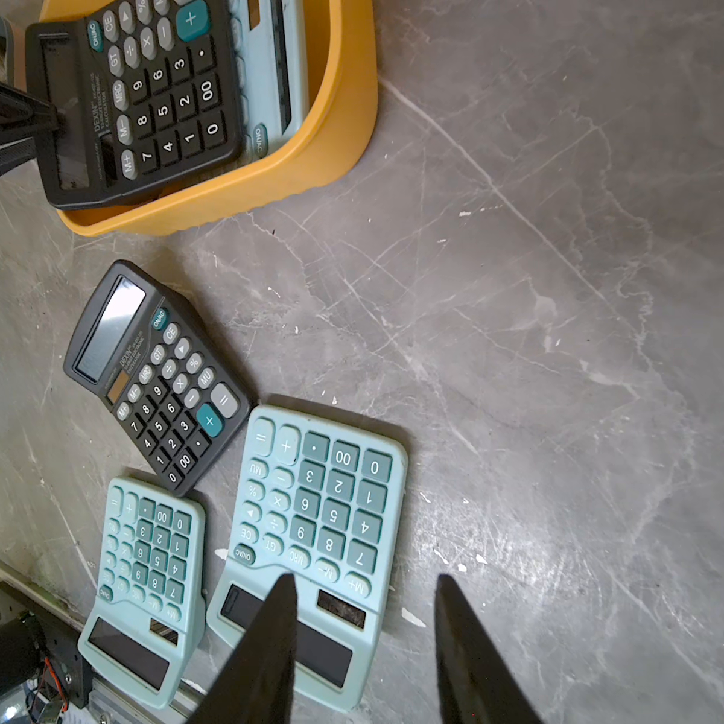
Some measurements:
### The light-blue calculator located at (323,473) on the left side of the tool?
yes

### Tell me the sideways distance I'd have to cover to line up with the black calculator located at (142,355).
6.8 in left

### Camera distance of the light-blue calculator located at (323,473)?
around 10.3 in

### What's the along-axis gap between the gripper tips and the black calculator located at (142,355)?
around 9.0 in

